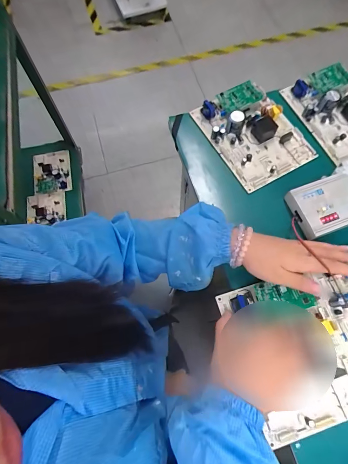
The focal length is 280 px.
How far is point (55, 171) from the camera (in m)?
1.097
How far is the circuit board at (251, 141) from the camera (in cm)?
47.9
